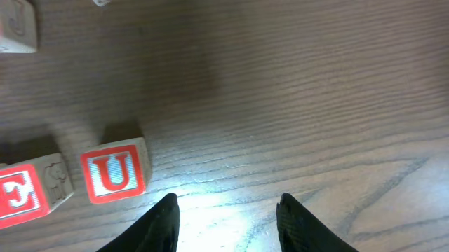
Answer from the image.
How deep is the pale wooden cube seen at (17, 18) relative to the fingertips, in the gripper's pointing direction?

Roughly 3 inches.

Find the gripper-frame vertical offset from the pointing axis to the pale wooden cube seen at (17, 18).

The gripper should go 3 inches up.

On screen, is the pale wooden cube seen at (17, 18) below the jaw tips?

No.

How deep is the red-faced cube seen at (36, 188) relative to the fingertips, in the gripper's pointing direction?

Roughly 1 inch.

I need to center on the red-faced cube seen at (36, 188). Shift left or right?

Left.

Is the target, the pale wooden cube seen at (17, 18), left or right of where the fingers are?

Left.

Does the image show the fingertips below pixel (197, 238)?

No.

